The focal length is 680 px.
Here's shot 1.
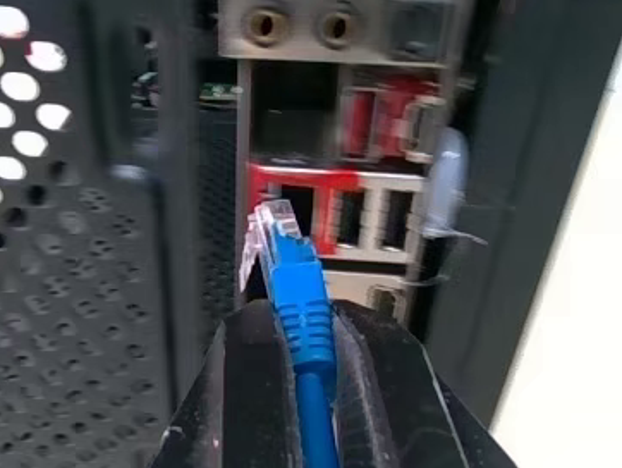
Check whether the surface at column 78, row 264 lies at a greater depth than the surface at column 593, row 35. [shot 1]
Yes.
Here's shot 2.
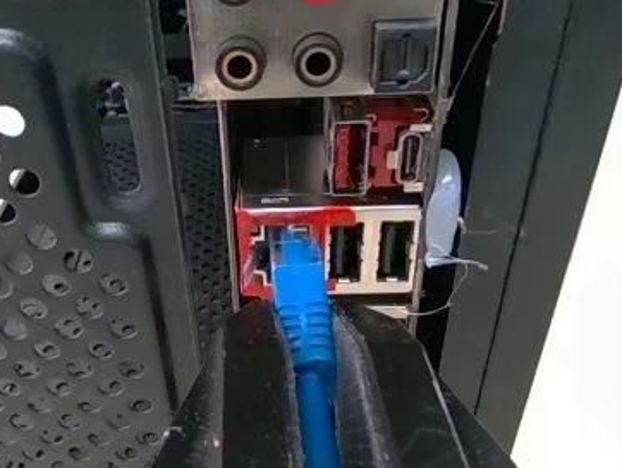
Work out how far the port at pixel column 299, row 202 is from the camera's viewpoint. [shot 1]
It's 12.9 cm away.
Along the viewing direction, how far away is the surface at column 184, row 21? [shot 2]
9.8 cm, roughly.
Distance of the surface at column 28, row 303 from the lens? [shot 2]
The camera is 12.0 cm from the surface at column 28, row 303.
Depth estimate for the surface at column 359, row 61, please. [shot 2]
Roughly 10.3 cm.
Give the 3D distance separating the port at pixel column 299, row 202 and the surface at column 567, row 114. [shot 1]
Estimated: 4.8 cm.
